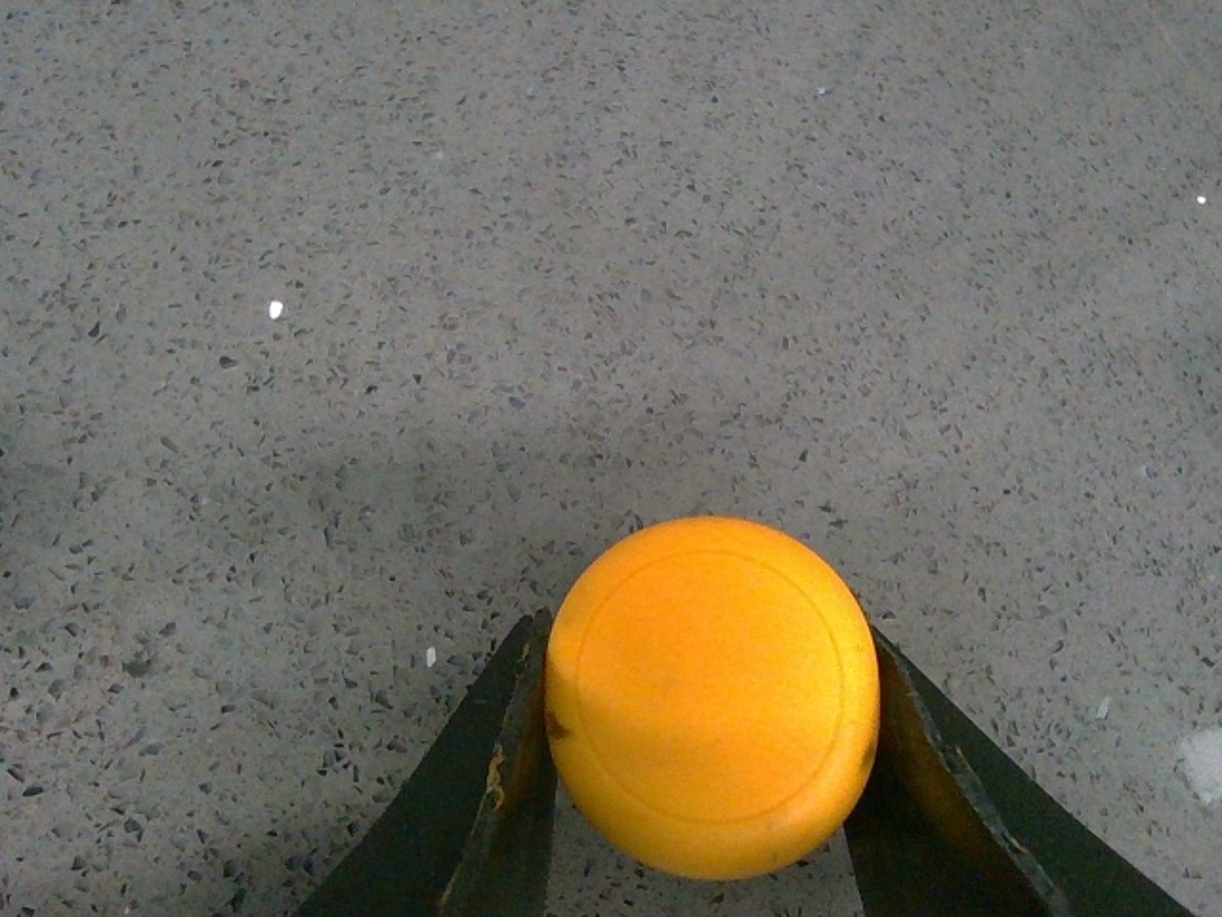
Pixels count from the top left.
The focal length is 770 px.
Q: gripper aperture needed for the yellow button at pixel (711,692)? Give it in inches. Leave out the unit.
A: 1.4
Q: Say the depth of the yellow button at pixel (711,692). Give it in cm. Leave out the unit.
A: 8.0
